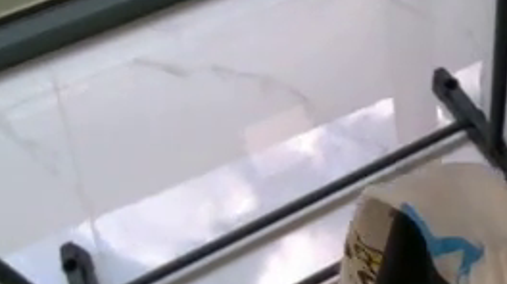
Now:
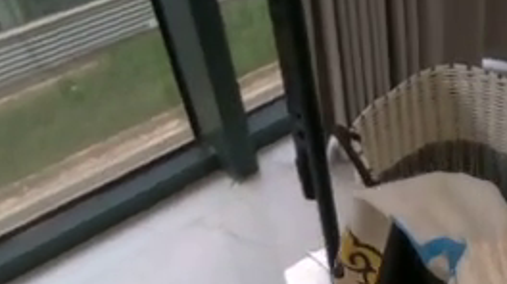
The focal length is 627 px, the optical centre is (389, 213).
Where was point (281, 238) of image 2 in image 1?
[442, 11]
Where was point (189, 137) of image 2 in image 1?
out of view
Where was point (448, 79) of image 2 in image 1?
out of view
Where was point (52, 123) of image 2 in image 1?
out of view
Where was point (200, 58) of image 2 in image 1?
out of view
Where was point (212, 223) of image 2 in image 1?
out of view
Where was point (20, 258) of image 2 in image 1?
out of view
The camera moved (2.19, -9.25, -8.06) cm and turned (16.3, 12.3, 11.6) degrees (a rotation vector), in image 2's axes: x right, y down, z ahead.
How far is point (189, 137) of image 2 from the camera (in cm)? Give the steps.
In image 1: out of view, so can't triangulate
Depth ≈ 167.8 cm
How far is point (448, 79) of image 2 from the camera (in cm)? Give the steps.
In image 1: out of view, so can't triangulate
Depth ≈ 118.1 cm
